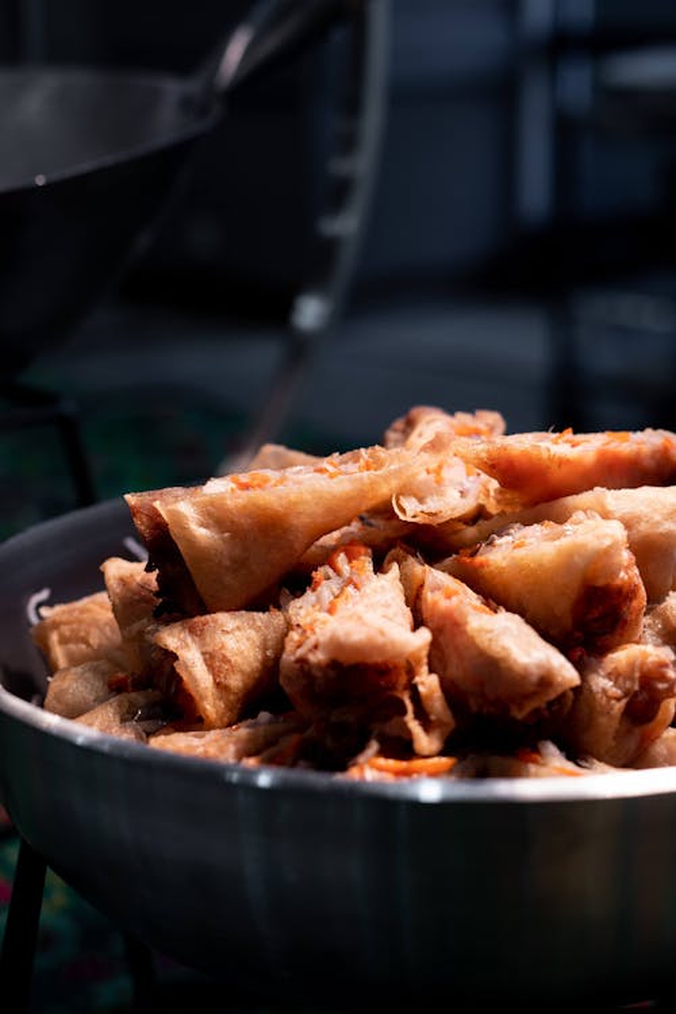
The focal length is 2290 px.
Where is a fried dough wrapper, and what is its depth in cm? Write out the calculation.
Pixel: (275, 519)
Endpoints: (185, 560), (413, 454)
Span in pixels = sqrt((413 - 185)^2 + (560 - 454)^2) = 251 px
True span: about 8.5 cm
Depth = focal length * true span / span in pixels = 2290 * 8.5 / 251 = 77.5 cm
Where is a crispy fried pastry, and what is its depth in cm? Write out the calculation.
Pixel: (560, 579)
Endpoints: (449, 557), (644, 600)
Span in pixels = sqrt((644 - 449)^2 + (600 - 557)^2) = 200 px
True span: about 6.5 cm
Depth = focal length * true span / span in pixels = 2290 * 6.5 / 200 = 74.4 cm
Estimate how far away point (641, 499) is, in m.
0.773
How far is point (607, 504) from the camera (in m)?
0.774
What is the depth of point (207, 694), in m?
0.749
